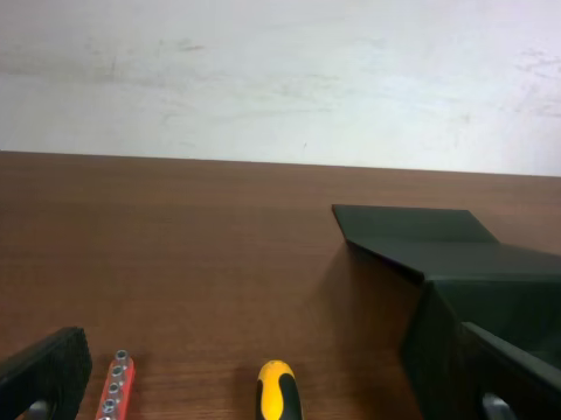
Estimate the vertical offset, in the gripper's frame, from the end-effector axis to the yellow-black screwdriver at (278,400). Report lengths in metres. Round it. The up/down move of the end effector in its own frame that lines it up with the yellow-black screwdriver at (278,400) is 0.14 metres down.
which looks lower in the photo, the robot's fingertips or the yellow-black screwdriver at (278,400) The yellow-black screwdriver at (278,400) is lower in the photo.
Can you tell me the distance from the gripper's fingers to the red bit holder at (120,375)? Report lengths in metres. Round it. The red bit holder at (120,375) is 0.20 metres away.
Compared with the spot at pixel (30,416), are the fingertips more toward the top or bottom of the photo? The fingertips are nearer the top of the photo than the spot at pixel (30,416).
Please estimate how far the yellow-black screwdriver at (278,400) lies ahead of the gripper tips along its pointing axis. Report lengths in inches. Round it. Close to 3 inches.
